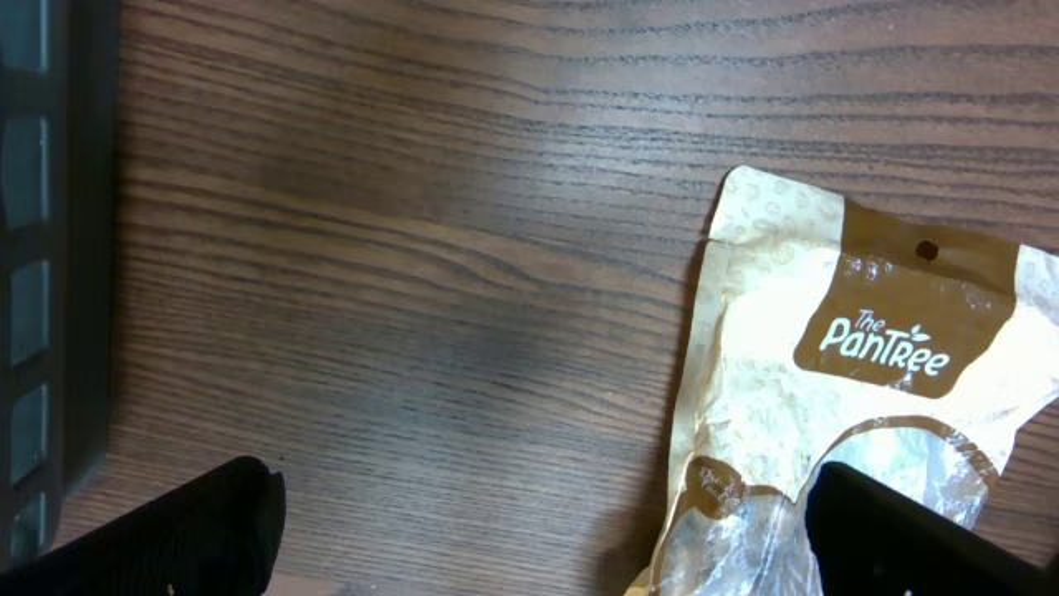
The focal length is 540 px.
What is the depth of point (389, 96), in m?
0.176
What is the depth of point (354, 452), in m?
0.213
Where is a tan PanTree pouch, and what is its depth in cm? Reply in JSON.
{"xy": [872, 363], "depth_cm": 19.7}
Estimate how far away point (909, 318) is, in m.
0.191
